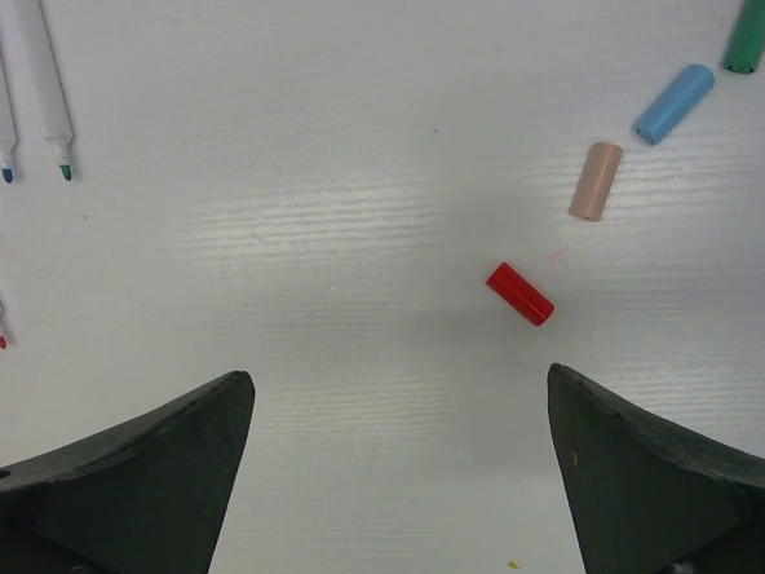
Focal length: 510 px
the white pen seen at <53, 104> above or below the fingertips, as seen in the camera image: above
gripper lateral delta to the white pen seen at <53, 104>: left 6.8 in
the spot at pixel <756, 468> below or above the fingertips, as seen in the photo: below
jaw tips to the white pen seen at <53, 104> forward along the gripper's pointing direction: 6.3 in
